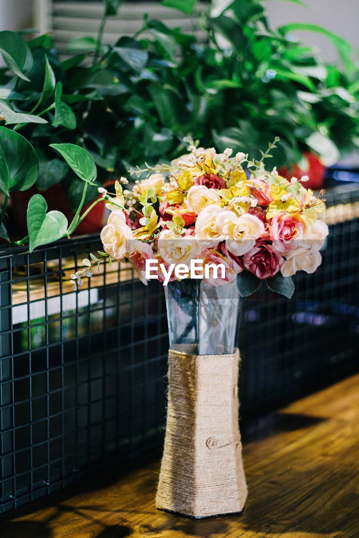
- length (the bouquet of flowers): 0.27m
- the twine wrapped vase at (203, 403) grasp width: 0.09m
- the twine wrapped vase at (203, 403)/the red plant pot at (307, 170) closer to camera: the twine wrapped vase
- lens-to-bouquet of flowers distance: 1.11m
